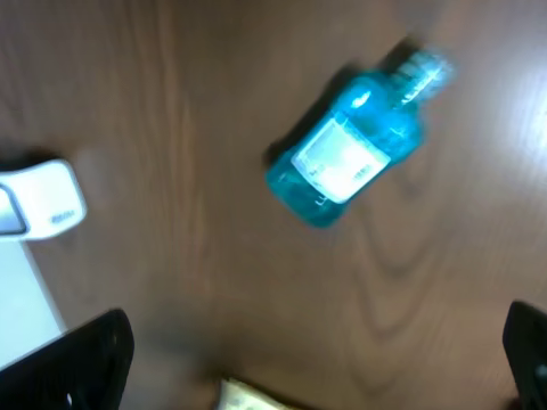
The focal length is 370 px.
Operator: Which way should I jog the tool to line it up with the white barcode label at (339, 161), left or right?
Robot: In this image, the white barcode label at (339, 161) sits on the gripper's right.
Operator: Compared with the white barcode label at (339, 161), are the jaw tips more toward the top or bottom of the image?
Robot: The jaw tips are closer to the bottom edge than the white barcode label at (339, 161).
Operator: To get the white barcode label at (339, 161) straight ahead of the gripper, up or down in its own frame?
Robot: In the tool frame, pointing straight at the white barcode label at (339, 161) requires the gripper to move down.
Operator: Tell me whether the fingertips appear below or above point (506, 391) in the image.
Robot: In the image, the fingertips are above point (506, 391).
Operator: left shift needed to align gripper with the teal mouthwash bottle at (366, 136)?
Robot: No
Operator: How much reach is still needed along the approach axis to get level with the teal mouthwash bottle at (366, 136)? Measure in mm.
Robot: Counting only the direction the gripper points, the teal mouthwash bottle at (366, 136) is ahead of the jaw tips by 219 mm.
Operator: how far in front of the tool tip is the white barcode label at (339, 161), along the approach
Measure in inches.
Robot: Only counting the approach direction, the white barcode label at (339, 161) is forward of the fingertip plane by 9 in.
